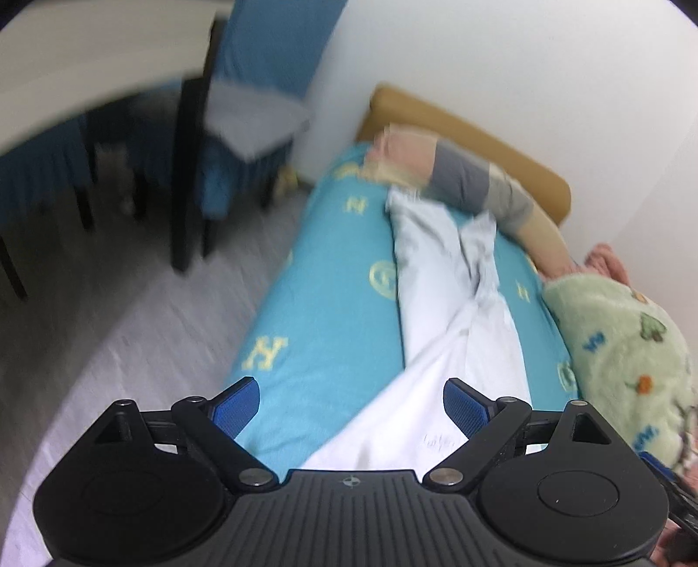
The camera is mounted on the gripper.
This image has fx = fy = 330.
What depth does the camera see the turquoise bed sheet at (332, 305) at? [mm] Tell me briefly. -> The depth is 423 millimeters.
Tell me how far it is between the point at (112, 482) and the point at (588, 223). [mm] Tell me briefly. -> About 1569 millimeters, straight-line.
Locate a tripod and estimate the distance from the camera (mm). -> I can't see the tripod here.
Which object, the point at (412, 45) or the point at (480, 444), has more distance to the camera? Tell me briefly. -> That's the point at (412, 45).
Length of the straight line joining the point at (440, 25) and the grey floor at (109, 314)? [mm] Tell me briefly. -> About 1365 millimeters, straight-line.
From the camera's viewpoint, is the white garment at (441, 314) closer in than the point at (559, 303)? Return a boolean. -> true
